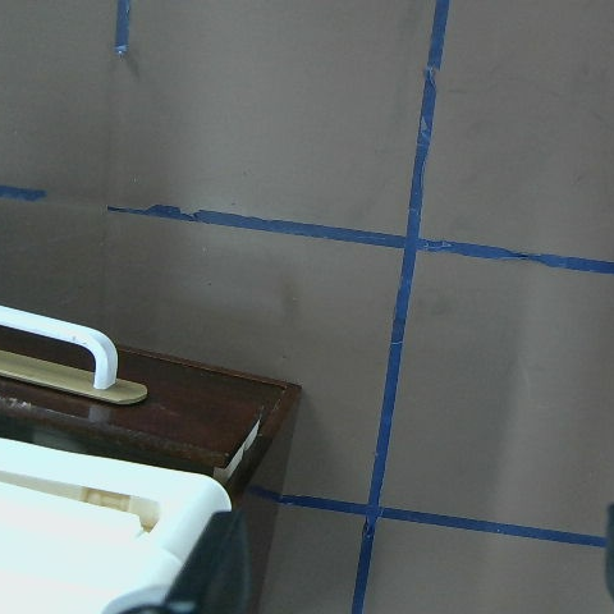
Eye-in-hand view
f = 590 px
The white handle has a depth from the camera of 0.339 metres.
To be in line with the white handle, the fingertips should slide 0.205 metres left.
